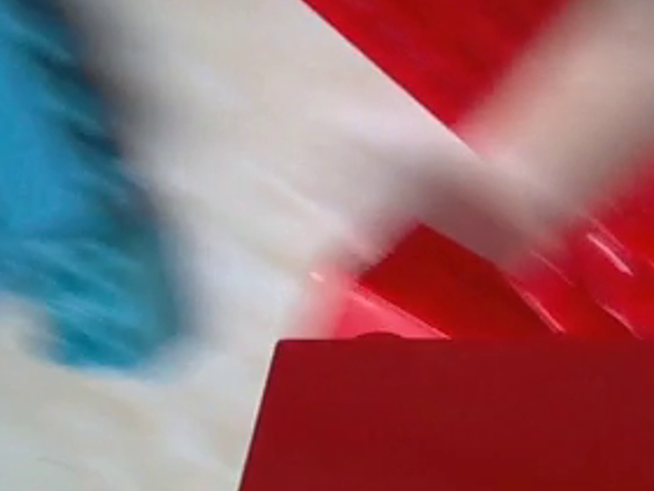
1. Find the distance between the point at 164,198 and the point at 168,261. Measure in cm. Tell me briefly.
Straight-line distance, the point at 164,198 to the point at 168,261: 1.5 centimetres.
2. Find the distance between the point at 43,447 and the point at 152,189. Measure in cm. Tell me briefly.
Straight-line distance, the point at 43,447 to the point at 152,189: 9.8 centimetres.
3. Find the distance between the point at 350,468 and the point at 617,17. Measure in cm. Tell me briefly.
Straight-line distance, the point at 350,468 to the point at 617,17: 11.9 centimetres.
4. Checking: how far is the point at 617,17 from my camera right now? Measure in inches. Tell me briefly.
The range from the camera to the point at 617,17 is 6.2 inches.
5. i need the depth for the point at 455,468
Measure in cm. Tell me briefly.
In this image, the depth of the point at 455,468 is roughly 6.5 centimetres.
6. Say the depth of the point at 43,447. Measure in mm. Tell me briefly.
From where the picture was taken, the point at 43,447 is about 277 millimetres away.
